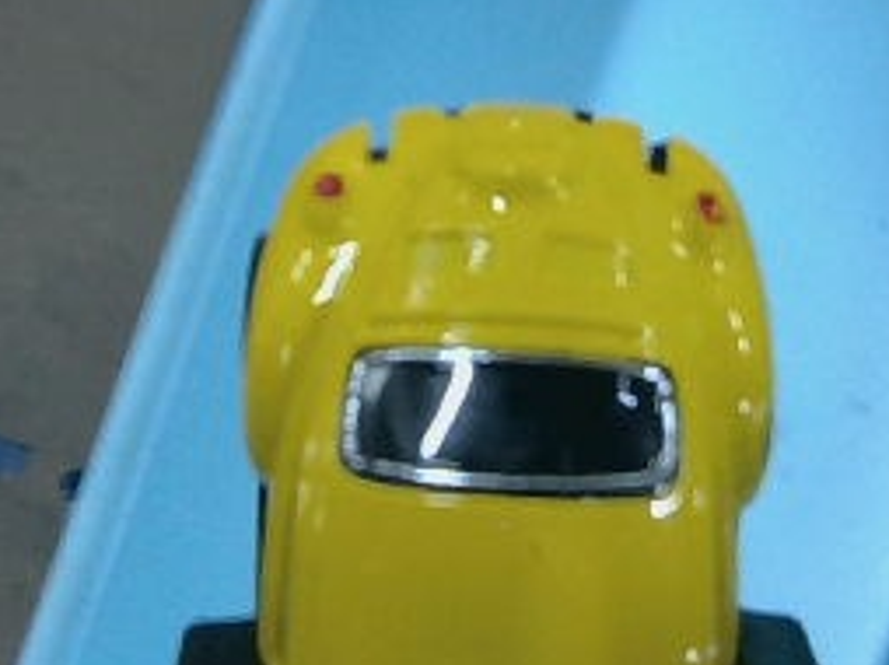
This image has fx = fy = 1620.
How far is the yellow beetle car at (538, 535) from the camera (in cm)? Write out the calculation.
Actual span ≈ 4.1 cm
Opposite edges: (264, 535), (733, 535)
Span in pixels = 733 − 264 = 469 px
Distance from the camera = focal length × actual span ÷ span in pixels = 1620 × 4.1 ÷ 469 = 14.2 cm
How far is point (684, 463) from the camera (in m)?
0.138
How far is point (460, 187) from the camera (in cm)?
14.8
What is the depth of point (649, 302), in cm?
14.2
